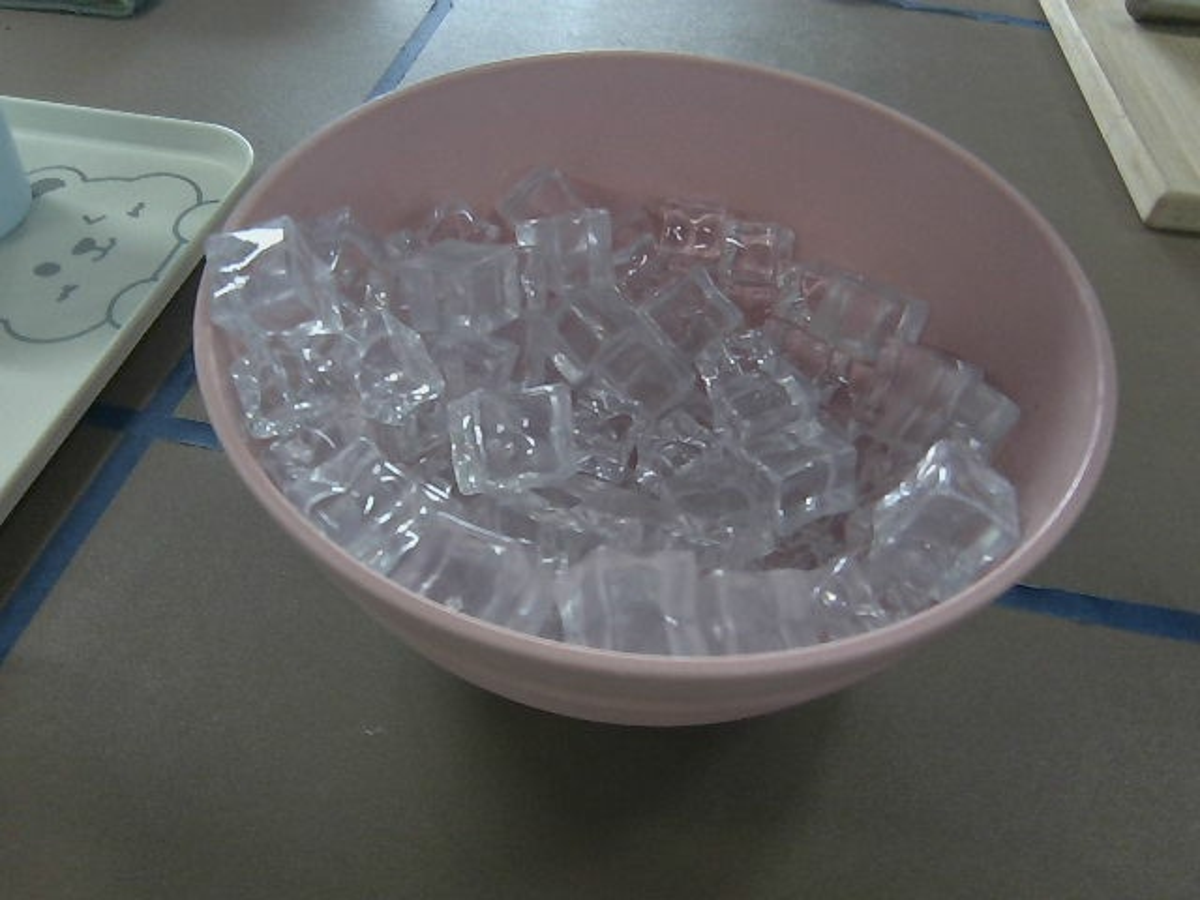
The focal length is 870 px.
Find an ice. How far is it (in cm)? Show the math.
Position in the image: (510, 435)
Edges: (453, 444), (571, 431)
Apparent size = sqrt((571 - 453)**2 + (444 - 431)**2) = 119 px
Physical size ~ 2.9 cm
Distance = focal length * physical size / apparent size = 870 * 2.9 / 119 = 21.2 cm
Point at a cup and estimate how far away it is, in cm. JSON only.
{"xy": [14, 186], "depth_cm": 33.9}
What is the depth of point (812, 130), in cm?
25.8
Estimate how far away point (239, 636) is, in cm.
24.0
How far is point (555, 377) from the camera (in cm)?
24.7
